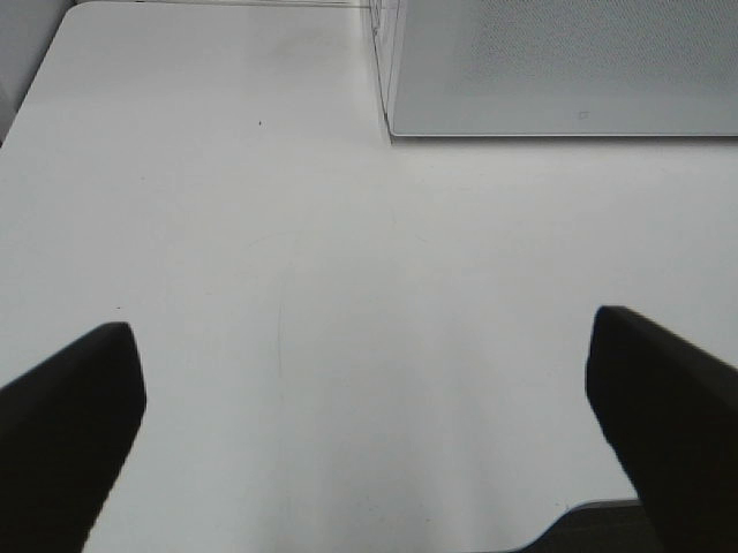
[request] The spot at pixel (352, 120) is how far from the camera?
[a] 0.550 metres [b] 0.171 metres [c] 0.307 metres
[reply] [a]
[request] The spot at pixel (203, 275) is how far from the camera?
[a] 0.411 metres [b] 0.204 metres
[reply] [a]
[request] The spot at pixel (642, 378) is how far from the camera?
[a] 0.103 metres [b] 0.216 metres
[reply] [a]
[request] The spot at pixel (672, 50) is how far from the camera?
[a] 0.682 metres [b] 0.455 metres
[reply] [b]
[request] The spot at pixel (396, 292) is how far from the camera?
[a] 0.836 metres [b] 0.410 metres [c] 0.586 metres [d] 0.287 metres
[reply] [b]
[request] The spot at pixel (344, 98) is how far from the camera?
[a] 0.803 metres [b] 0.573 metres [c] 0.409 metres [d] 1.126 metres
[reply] [b]
